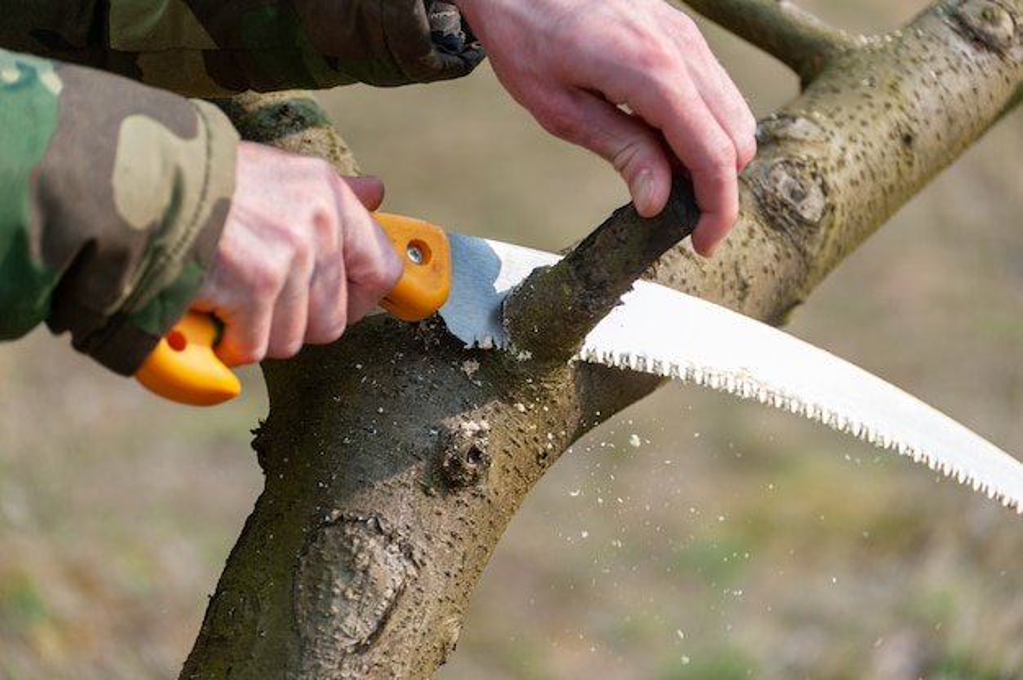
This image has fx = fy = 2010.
Which is at a greater distance from the camera, the knot on branch located at <793, 200> or pixel <353, 389>?
=> The knot on branch located at <793, 200>
From where this photo was taken, how far away is the saw handle grip?
=> Approx. 0.786 m
Pixel <406, 20> and pixel <165, 321>: which is further from the camera?
=> Pixel <406, 20>
How far back from the lens is pixel <391, 283>?
=> Approx. 0.835 m
